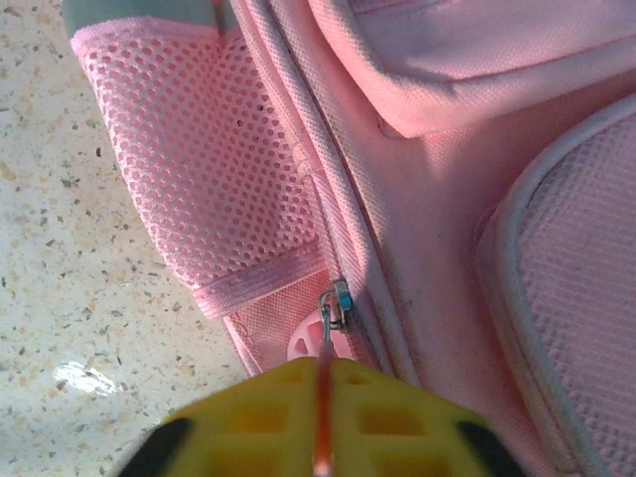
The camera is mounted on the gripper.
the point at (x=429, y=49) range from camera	4 inches
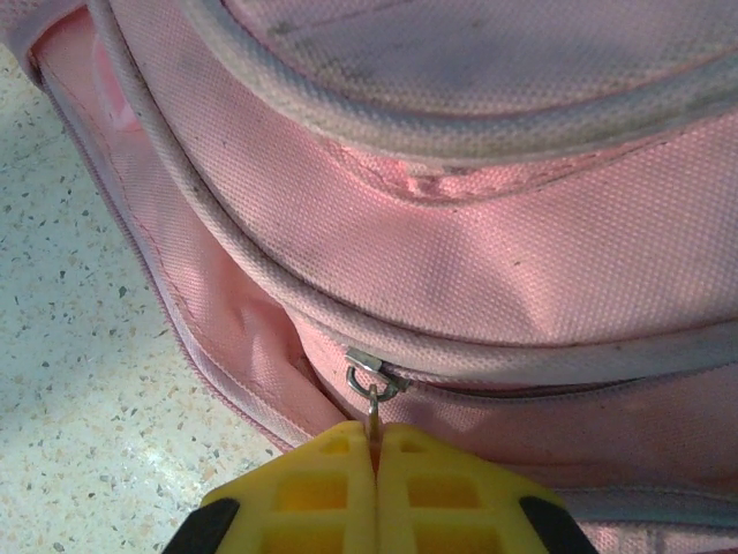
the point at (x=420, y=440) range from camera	3 inches
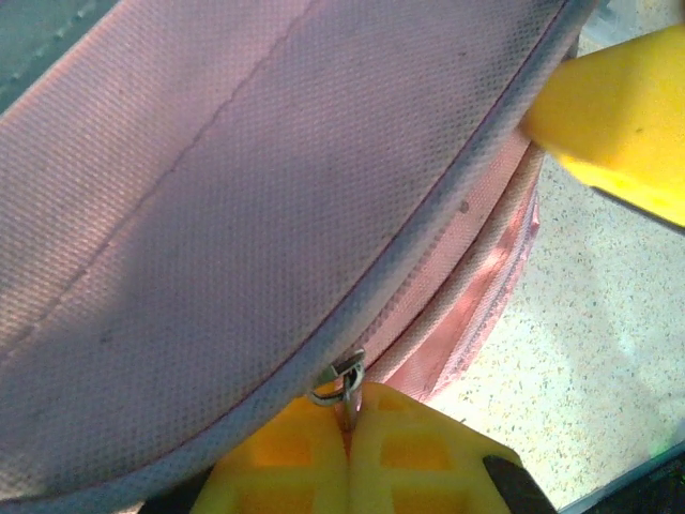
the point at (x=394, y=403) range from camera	3 inches
